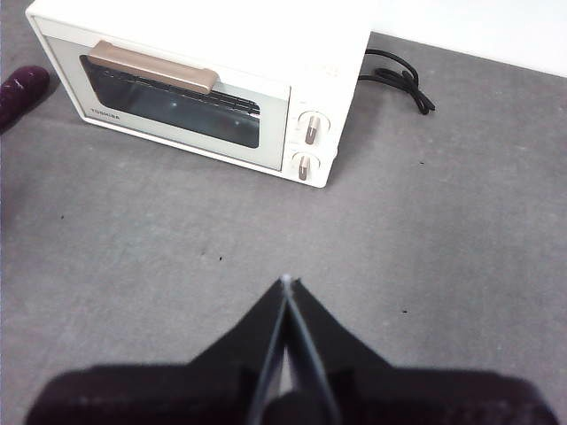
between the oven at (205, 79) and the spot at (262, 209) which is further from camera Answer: spot at (262, 209)
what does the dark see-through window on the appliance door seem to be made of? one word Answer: glass
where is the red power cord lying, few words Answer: cord is black, right of the appliance
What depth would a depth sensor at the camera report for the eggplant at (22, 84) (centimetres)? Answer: 59.4
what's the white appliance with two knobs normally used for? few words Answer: toasting or baking food
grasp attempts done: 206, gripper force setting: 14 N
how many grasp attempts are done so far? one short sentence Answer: 206 grasp attempts are done so far.
